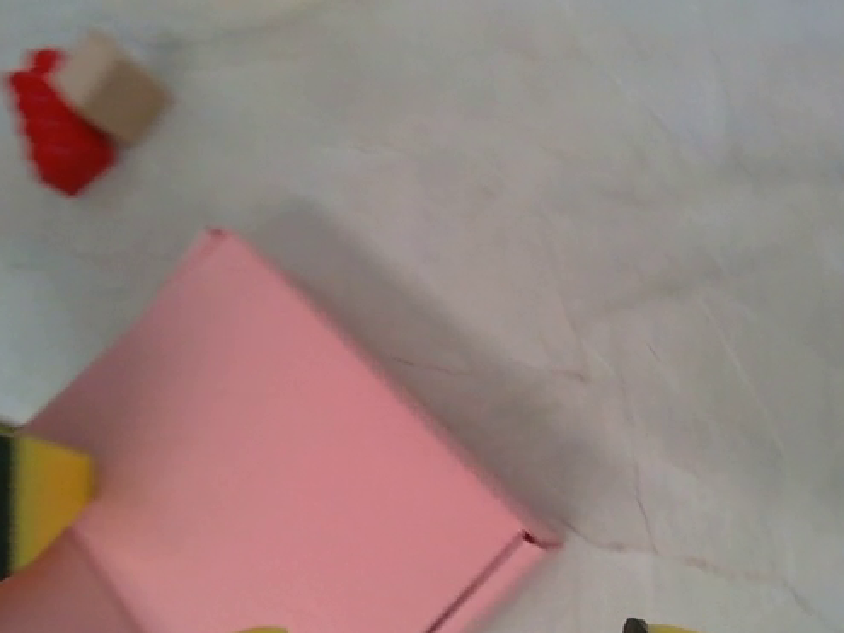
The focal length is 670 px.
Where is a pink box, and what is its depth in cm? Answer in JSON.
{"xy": [280, 490], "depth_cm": 19.3}
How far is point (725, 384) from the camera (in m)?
0.200
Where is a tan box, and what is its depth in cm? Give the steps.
Pixel: (103, 82)
Edge pixels: (85, 118), (135, 62)
Span in pixels = sqrt((135 - 85)^2 + (118 - 62)^2) = 75 px
Real span ≈ 3.2 cm
Distance = focal length * real span / span in pixels = 670 * 3.2 / 75 = 28.6 cm
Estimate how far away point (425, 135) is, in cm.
25.3
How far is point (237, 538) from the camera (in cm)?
19.3
